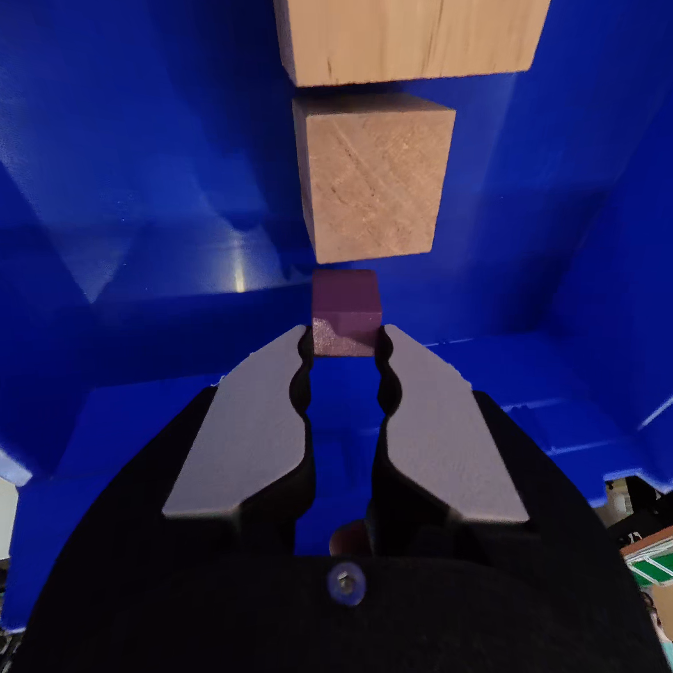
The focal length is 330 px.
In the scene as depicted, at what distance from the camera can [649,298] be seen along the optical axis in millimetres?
143

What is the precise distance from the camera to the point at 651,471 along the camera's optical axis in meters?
0.147

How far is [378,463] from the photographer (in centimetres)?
7.3

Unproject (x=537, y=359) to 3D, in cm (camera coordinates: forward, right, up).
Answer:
(19.2, 11.9, -1.5)

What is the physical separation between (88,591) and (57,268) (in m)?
0.131

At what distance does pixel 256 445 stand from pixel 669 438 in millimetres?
180

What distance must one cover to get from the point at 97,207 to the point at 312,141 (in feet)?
0.292

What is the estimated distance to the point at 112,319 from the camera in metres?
0.156

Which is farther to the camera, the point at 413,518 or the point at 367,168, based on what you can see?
the point at 367,168

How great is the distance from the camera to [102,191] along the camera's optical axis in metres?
0.121

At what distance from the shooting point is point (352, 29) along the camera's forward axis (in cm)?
6.4

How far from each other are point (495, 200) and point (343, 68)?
0.106m

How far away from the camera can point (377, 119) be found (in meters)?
0.085

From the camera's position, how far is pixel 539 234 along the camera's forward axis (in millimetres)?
164

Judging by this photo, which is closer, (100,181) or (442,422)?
(442,422)

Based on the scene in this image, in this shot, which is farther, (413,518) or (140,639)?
(413,518)

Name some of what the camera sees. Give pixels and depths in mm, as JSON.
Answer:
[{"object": "blue bin", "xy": [121, 175], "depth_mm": 119}, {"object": "purple cube", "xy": [344, 316], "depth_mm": 117}]

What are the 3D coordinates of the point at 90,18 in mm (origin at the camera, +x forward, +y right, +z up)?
(95, -65, 83)
